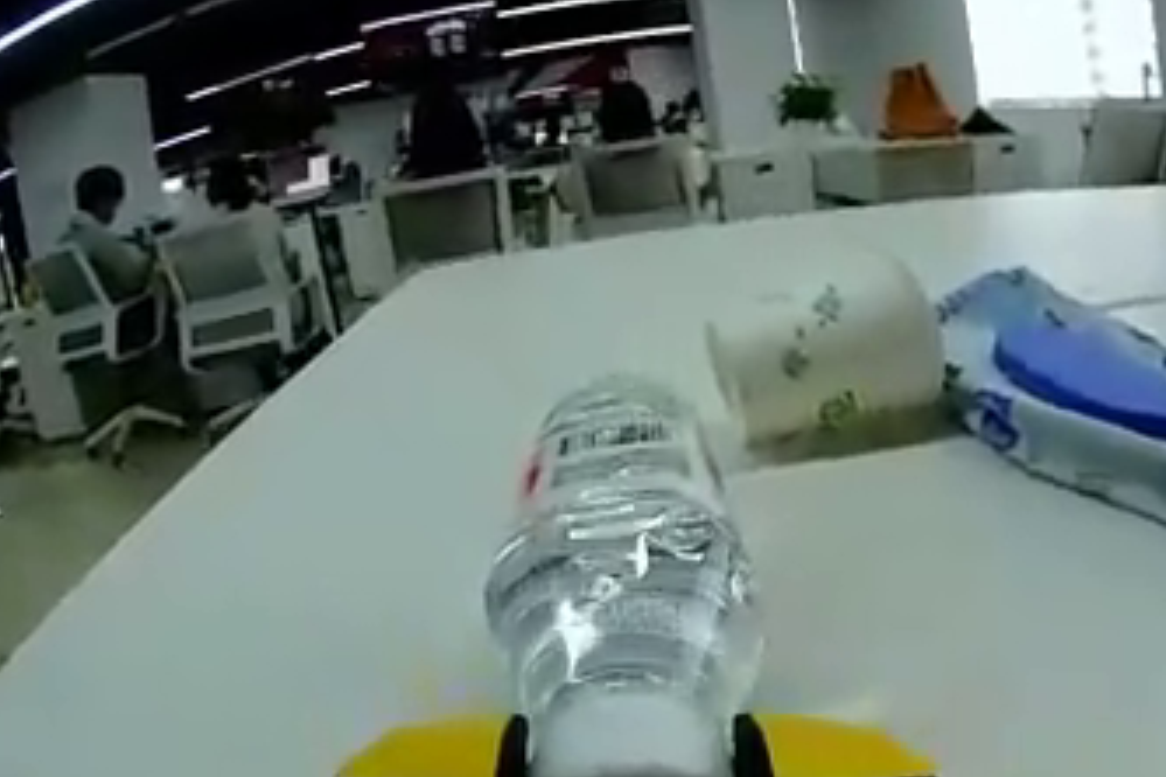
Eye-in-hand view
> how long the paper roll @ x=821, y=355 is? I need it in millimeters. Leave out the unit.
91
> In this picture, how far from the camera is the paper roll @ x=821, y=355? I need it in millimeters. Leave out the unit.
283
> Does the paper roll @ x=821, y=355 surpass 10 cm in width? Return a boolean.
false
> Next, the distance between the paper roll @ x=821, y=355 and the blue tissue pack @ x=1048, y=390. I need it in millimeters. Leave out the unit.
94
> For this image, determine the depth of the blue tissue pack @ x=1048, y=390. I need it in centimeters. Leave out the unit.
26.3
